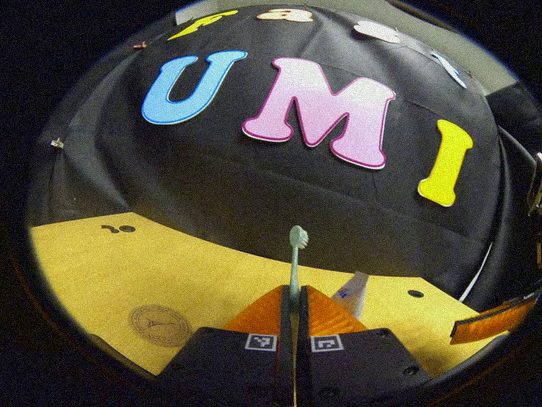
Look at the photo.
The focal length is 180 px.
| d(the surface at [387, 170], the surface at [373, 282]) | 35.1 cm |
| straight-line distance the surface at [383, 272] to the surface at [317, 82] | 65.1 cm |
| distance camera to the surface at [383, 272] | 44.0 cm |
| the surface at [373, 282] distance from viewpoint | 40.1 cm |
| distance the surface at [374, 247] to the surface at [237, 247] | 37.6 cm |
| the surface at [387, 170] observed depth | 37.8 cm |
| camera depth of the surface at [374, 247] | 41.9 cm |
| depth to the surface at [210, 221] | 47.2 cm |
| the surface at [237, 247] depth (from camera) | 47.9 cm |
